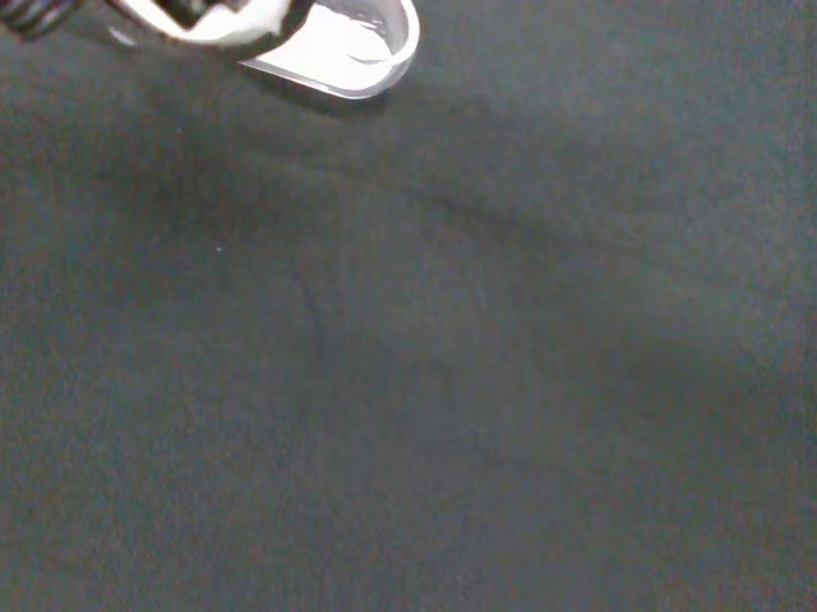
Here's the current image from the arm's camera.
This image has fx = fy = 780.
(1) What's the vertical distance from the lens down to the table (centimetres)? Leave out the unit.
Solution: 16.9
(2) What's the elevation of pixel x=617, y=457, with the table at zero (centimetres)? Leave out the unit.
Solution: 0.0
